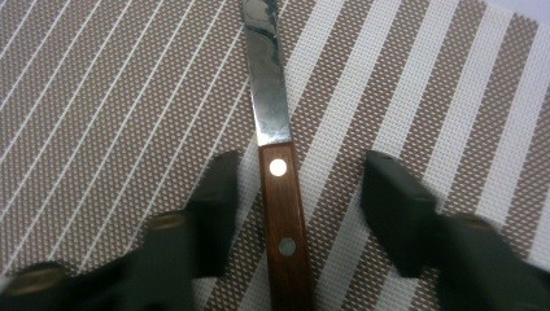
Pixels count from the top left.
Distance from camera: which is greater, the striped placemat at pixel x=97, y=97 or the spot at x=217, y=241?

The striped placemat at pixel x=97, y=97.

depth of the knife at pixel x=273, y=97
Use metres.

About 0.109 metres.

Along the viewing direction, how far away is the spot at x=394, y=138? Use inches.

About 4.4 inches.

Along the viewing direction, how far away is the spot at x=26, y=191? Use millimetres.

About 109 millimetres.

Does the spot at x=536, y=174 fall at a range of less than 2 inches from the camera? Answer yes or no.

No.

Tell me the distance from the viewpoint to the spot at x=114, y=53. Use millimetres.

About 118 millimetres.

